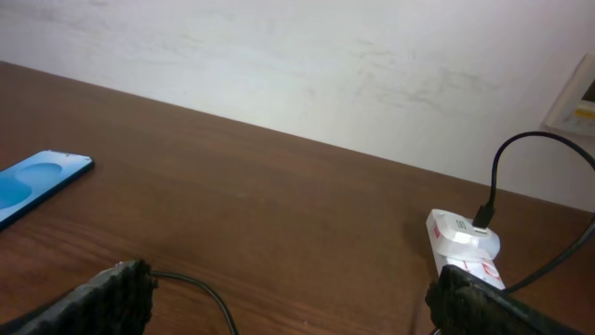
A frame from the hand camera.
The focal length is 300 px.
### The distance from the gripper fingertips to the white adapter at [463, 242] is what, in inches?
Looks like 12.1 in.

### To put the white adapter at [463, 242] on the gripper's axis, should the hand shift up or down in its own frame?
Shift down.

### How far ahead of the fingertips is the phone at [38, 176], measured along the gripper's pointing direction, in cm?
25.0 cm.

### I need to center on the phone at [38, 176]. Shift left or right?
I'm going with left.

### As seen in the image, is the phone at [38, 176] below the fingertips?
No.

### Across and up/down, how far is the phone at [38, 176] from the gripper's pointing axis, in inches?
The gripper should go 12.3 in to the left and 3.5 in down.

